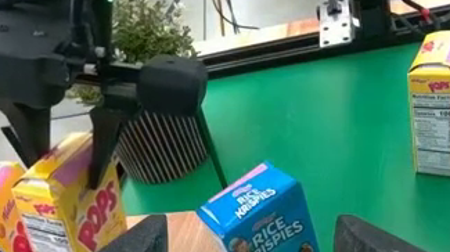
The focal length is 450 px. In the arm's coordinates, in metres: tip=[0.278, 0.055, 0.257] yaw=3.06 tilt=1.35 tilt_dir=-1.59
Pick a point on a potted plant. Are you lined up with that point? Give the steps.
Potted plant: pixel (165, 148)
Spot straight below the gripper: below the image
Error right in the image ~ -0.130 m
Error up in the image ~ 0.386 m
Image right, in the arm's axes = (cos(yaw), sin(yaw)) = (cos(3.06), sin(3.06)) = (-0.997, 0.082)
Image up, in the arm's axes = (-sin(yaw), cos(yaw)) = (-0.082, -0.997)
Move = error right * image right + error up * image up = -0.130 * (-0.997, 0.082) + 0.386 * (-0.082, -0.997) = (0.098, -0.396) m
Goal = tip + move = (0.278, 0.055) + (0.098, -0.396) = (0.376, -0.341) m
Distance to move = sqrt(0.098**2 + (-0.396)**2) = 0.408 m
Lined up (within 0.02 m)? 0.408 >= 0.02, so no
